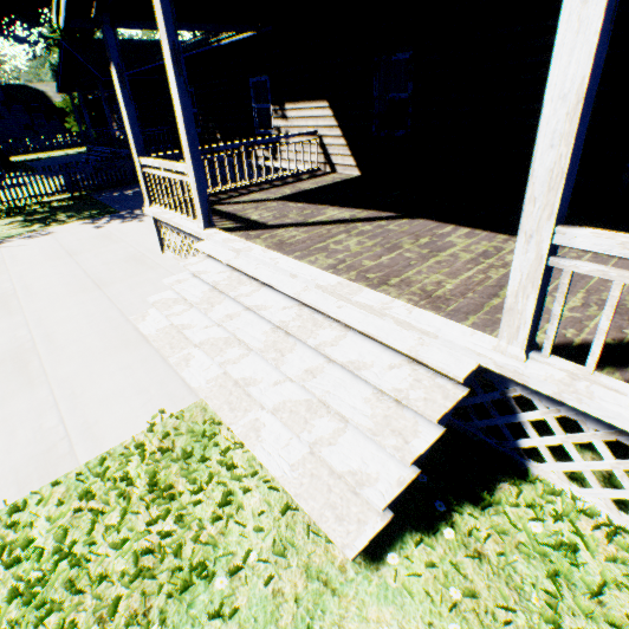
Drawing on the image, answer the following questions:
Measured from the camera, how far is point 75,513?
3150 mm

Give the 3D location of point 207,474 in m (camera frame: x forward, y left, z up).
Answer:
(3.42, 0.96, -1.41)

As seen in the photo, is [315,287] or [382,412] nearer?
[382,412]

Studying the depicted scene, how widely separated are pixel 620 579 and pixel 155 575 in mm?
3068

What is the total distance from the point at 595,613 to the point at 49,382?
18.0 ft

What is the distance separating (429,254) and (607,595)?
11.2 feet

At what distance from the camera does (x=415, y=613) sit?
2.53m

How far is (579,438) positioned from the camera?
9.46 feet

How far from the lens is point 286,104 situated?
10571 mm

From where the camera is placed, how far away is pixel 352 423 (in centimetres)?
313

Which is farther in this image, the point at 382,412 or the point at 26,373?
the point at 26,373

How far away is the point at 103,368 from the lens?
481 centimetres

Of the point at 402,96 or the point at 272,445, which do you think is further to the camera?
the point at 402,96

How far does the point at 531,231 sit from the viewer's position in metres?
2.46

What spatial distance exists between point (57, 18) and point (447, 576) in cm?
940

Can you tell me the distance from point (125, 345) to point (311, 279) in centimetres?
291

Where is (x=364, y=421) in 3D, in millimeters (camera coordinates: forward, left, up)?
(3105, -393, -841)

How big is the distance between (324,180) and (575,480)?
26.2ft

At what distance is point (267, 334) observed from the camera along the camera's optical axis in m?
4.26

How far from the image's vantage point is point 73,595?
265 cm

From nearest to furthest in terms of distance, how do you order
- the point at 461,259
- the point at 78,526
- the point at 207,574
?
the point at 207,574, the point at 78,526, the point at 461,259

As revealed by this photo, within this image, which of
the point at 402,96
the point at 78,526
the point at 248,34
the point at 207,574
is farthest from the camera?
the point at 248,34

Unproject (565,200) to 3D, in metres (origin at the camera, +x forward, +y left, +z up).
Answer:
(2.35, -1.53, 0.71)
